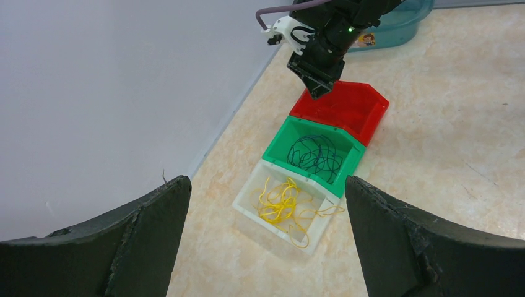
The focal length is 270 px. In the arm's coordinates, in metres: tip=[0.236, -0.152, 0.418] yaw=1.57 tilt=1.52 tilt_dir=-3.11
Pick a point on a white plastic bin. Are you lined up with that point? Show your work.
White plastic bin: pixel (267, 170)
Spot straight below the gripper: (385, 289)
Offset right in the image ≈ -0.177 m
Offset up in the image ≈ 0.239 m
Image right, in the arm's axes = (cos(yaw), sin(yaw)) = (cos(1.57), sin(1.57)) = (0.001, 1.000)
Image up, in the arm's axes = (-sin(yaw), cos(yaw)) = (-1.000, 0.001)
Move = offset right · image right + offset up · image up = -0.177 · (0.001, 1.000) + 0.239 · (-1.000, 0.001) = (-0.239, -0.177) m
Goal = tip + move = (0.236, -0.152) + (-0.239, -0.177) = (-0.003, -0.329) m
Distance to move = √((-0.239)² + (-0.177)²) = 0.297 m
Lined up (within 0.02 m)? 0.297 ≥ 0.02, so no
